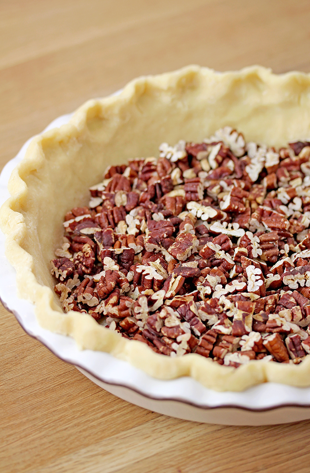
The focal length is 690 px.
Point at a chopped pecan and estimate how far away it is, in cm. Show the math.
Pixel: (276, 347)
Edges: (268, 335), (287, 362)
Span in the image = sqrt((287 - 268)**2 + (362 - 335)**2) = 33 px
Physical span ~ 1.7 cm
Distance from the camera = focal length * physical span / span in the image = 690 * 1.7 / 33 = 35.5 cm
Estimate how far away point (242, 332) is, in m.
0.362
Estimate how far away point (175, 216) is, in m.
0.441
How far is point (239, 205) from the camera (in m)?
0.438
